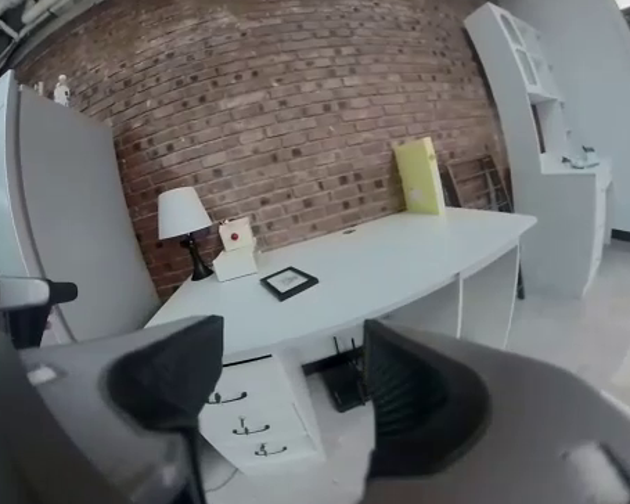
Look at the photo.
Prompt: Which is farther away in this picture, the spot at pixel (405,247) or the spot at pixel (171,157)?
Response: the spot at pixel (171,157)

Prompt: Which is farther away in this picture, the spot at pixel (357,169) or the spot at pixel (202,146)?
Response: the spot at pixel (357,169)

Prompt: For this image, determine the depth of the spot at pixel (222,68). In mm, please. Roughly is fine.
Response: 668 mm

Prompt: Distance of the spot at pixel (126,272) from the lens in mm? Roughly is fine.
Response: 635 mm

